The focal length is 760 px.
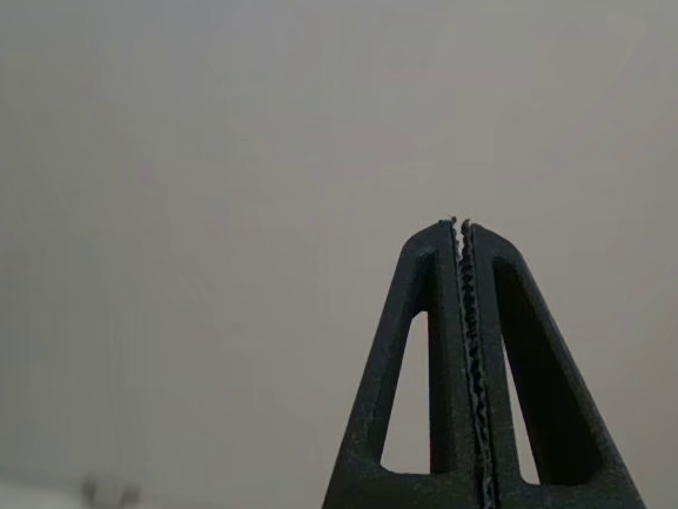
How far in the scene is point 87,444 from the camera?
71.3 cm

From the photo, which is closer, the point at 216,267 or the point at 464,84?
the point at 464,84

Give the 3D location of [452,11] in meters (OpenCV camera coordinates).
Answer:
(0.062, -0.130, 0.409)

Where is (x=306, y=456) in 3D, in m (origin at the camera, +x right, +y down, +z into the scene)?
(-0.029, 0.182, 0.677)

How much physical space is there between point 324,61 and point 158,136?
0.405 feet

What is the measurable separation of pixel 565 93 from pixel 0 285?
0.44m

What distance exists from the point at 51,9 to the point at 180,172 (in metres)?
0.12

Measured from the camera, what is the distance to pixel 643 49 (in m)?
0.41

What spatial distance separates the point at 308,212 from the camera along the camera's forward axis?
50.7cm

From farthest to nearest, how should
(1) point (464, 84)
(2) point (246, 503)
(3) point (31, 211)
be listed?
(2) point (246, 503) > (3) point (31, 211) > (1) point (464, 84)

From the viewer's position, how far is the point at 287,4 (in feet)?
1.39

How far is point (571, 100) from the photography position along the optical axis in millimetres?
428

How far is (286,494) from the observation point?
2.362 ft

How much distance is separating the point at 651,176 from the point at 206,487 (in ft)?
1.65

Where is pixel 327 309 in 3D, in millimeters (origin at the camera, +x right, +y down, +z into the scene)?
(-8, 41, 560)

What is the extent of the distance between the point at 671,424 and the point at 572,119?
0.29 m

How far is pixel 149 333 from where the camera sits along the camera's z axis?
605mm

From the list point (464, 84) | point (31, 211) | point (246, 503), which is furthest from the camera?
point (246, 503)

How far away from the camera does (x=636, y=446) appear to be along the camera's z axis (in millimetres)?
605

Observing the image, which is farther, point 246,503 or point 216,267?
point 246,503

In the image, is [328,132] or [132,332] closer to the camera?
[328,132]

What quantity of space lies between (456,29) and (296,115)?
110 millimetres

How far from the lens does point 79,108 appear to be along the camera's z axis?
19.18 inches
